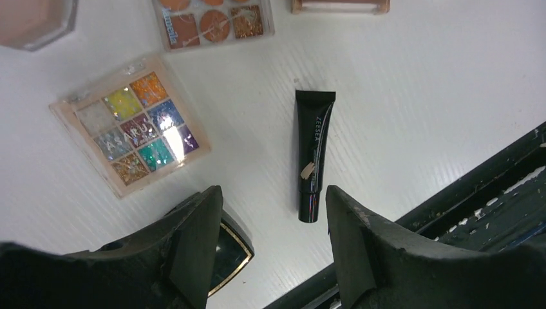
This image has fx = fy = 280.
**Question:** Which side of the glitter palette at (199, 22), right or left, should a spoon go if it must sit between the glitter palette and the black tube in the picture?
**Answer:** right

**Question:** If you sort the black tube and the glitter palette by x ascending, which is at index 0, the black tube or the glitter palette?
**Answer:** the glitter palette

